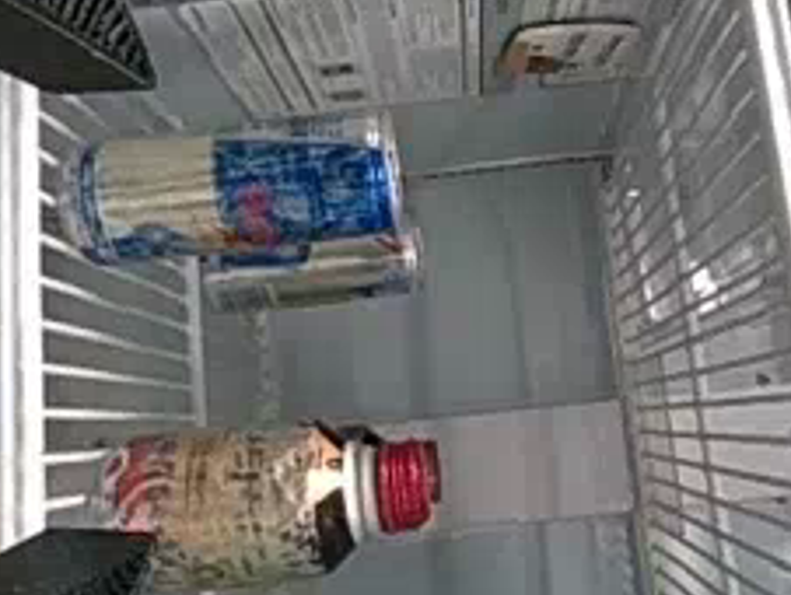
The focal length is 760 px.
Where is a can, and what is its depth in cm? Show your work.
Pixel: (264, 190)
Edge pixels: (60, 209), (397, 173)
Size in the image = √((397 - 60)² + (209 - 173)²) = 339 px
Actual size ≈ 13.5 cm
Depth = focal length × actual size / size in the image = 760 × 13.5 / 339 = 30.3 cm
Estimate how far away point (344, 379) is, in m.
0.612
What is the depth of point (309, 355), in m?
0.615
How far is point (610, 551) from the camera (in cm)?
57.5
